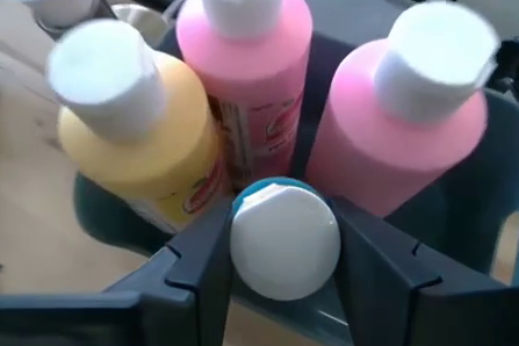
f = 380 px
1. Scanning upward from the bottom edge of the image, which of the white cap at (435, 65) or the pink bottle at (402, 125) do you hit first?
The pink bottle
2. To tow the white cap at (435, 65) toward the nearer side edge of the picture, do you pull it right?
Yes
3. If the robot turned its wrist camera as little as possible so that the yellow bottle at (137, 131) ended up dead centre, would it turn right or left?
Left
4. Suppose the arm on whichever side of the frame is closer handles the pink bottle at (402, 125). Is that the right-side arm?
Yes
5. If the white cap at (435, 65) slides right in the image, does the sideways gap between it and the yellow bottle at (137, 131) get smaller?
No
